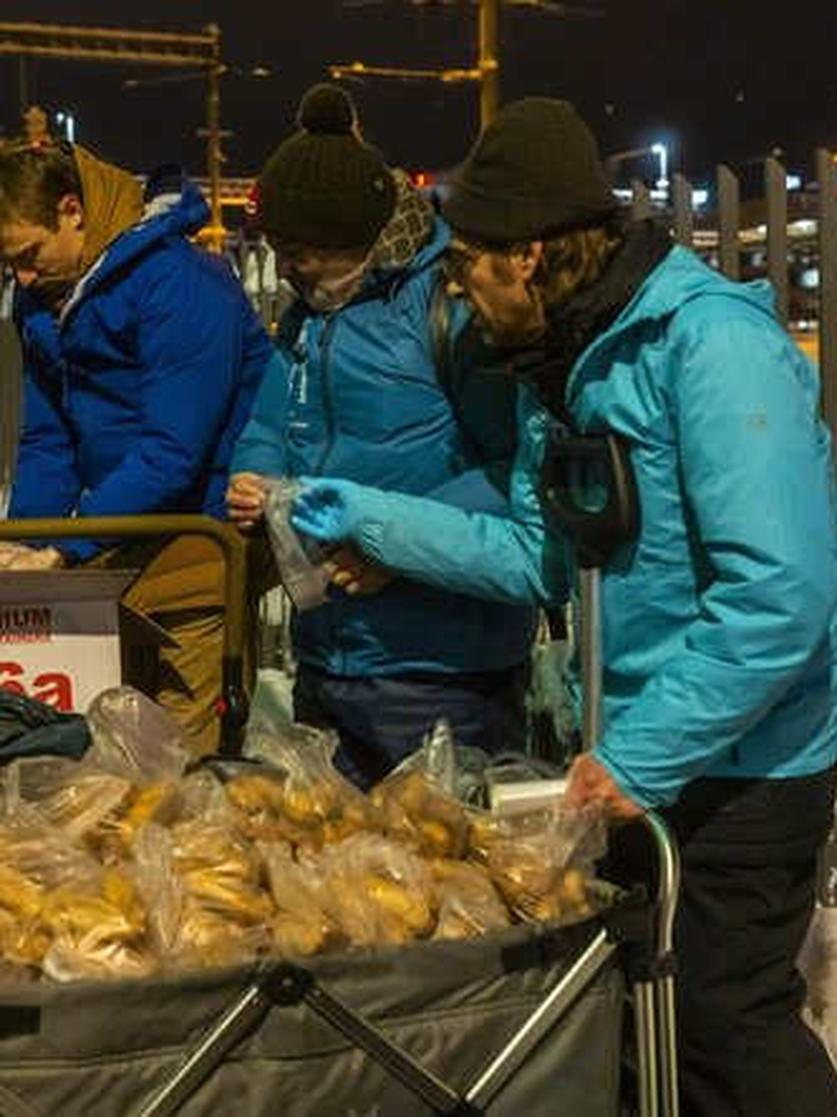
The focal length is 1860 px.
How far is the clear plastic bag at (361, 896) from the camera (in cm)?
248.8
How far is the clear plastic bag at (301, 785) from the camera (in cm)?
288.1
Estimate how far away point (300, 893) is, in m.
2.444
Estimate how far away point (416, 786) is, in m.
2.785
